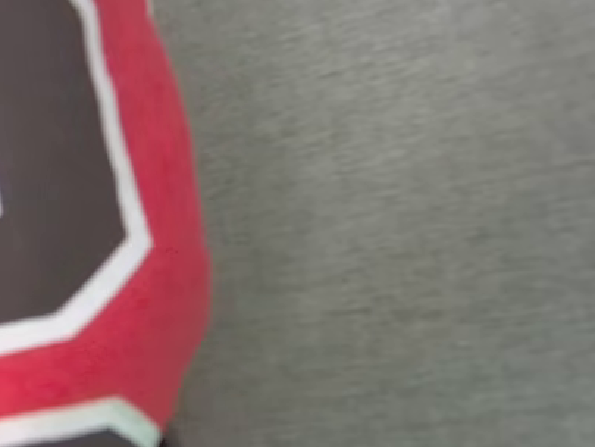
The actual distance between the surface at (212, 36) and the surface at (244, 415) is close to 3.1 inches.
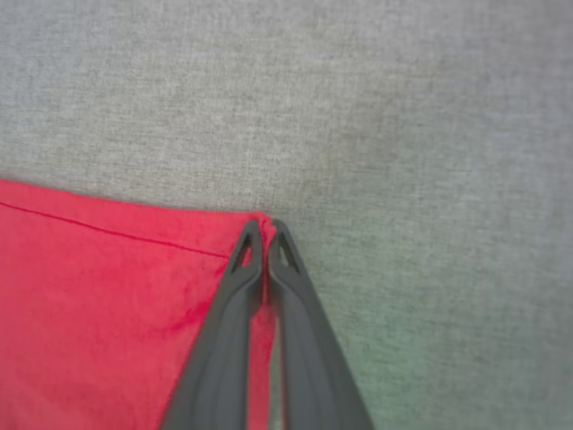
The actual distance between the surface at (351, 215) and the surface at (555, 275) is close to 2.9 inches.
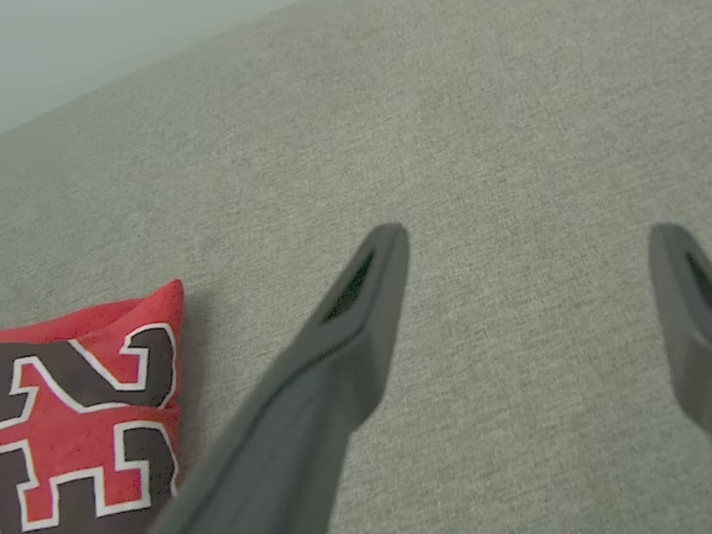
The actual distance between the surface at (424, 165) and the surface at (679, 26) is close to 5.7 inches.
